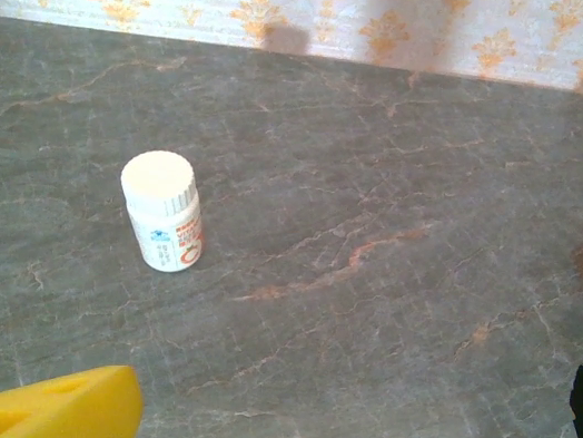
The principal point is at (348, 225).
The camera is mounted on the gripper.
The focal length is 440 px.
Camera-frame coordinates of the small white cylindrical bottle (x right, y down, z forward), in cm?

(-11.4, -2.8, 26.1)

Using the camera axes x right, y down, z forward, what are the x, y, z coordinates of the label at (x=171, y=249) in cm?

(-11.8, 1.6, 29.2)

